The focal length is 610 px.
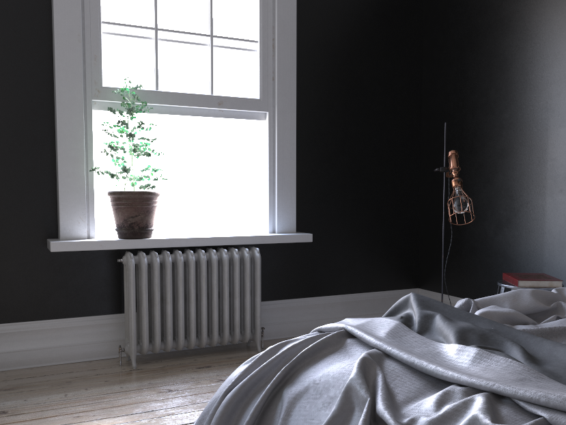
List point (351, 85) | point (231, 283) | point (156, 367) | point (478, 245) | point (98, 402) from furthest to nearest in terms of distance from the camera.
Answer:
point (351, 85) → point (478, 245) → point (231, 283) → point (156, 367) → point (98, 402)

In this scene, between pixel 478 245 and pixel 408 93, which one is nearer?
pixel 478 245

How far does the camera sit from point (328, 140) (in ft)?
17.5

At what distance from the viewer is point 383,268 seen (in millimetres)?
5627

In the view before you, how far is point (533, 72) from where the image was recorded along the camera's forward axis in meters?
4.53

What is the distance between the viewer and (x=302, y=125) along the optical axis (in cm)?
523

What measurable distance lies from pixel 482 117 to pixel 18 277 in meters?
3.80

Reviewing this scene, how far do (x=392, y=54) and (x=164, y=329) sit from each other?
10.5 ft

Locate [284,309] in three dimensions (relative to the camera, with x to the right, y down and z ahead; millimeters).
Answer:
(12, 838, 5187)

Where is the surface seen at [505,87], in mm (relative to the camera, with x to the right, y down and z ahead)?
(1767, -994, 4783)

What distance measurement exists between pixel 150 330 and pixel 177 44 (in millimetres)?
2162

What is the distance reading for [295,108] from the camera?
16.5 feet

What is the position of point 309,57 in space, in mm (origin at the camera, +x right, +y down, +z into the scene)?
(230, -1326, 5236)

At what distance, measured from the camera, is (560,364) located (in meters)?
1.85

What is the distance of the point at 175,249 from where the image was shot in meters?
4.79

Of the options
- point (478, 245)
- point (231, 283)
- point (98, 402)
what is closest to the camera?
point (98, 402)

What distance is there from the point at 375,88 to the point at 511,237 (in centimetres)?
182

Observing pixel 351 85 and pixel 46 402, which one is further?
pixel 351 85

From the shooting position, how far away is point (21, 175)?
4.32m

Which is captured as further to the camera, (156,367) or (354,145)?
(354,145)

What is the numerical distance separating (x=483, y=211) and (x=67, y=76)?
133 inches

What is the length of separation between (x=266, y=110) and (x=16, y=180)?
6.35 ft

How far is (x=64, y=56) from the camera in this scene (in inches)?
169
